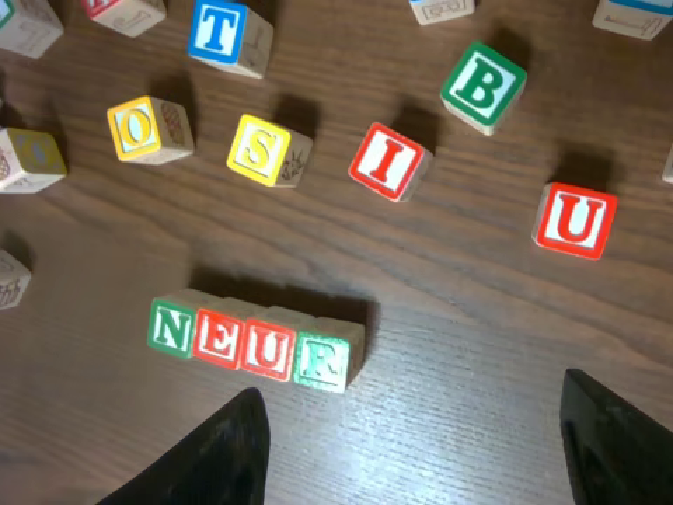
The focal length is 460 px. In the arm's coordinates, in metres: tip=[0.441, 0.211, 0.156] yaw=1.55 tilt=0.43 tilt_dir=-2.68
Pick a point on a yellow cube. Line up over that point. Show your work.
Yellow cube: at (271, 149)
Going straight down, the gripper lands at: (460, 298)
Error right in the picture ≈ -0.096 m
Error up in the picture ≈ 0.079 m
Picture right, in the arm's axes = (cos(yaw), sin(yaw)) = (cos(1.55), sin(1.55)) = (0.021, 1.000)
Picture up, in the arm's axes = (-sin(yaw), cos(yaw)) = (-1.000, 0.021)
Move = error right · picture right + error up · picture up = -0.096 · (0.021, 1.000) + 0.079 · (-1.000, 0.021) = (-0.081, -0.094) m
New position = tip + move = (0.441, 0.211) + (-0.081, -0.094) = (0.360, 0.117) m
Length of the move = √((-0.081)² + (-0.094)²) = 0.124 m
Lined up to begin with (within 0.02 m)? 0.124 ≥ 0.02, so no
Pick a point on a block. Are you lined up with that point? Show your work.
Block: at (483, 89)
Going straight down, the gripper lands at: (460, 298)
Error right in the picture ≈ 0.012 m
Error up in the picture ≈ 0.103 m
Picture right, in the arm's axes = (cos(yaw), sin(yaw)) = (cos(1.55), sin(1.55)) = (0.021, 1.000)
Picture up, in the arm's axes = (-sin(yaw), cos(yaw)) = (-1.000, 0.021)
Move = error right · picture right + error up · picture up = 0.012 · (0.021, 1.000) + 0.103 · (-1.000, 0.021) = (-0.103, 0.014) m
New position = tip + move = (0.441, 0.211) + (-0.103, 0.014) = (0.338, 0.225) m
Length of the move = √((-0.103)² + 0.014²) = 0.104 m
Lined up (within 0.02 m)? 0.104 ≥ 0.02, so no
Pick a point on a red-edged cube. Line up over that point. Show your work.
Red-edged cube: at (576, 211)
Going straight down, the gripper lands at: (460, 298)
Error right in the picture ≈ 0.055 m
Error up in the picture ≈ 0.047 m
Picture right, in the arm's axes = (cos(yaw), sin(yaw)) = (cos(1.55), sin(1.55)) = (0.021, 1.000)
Picture up, in the arm's axes = (-sin(yaw), cos(yaw)) = (-1.000, 0.021)
Move = error right · picture right + error up · picture up = 0.055 · (0.021, 1.000) + 0.047 · (-1.000, 0.021) = (-0.046, 0.056) m
New position = tip + move = (0.441, 0.211) + (-0.046, 0.056) = (0.395, 0.267) m
Length of the move = √((-0.046)² + 0.056²) = 0.072 m
Lined up to begin with (within 0.02 m)? 0.072 ≥ 0.02, so no
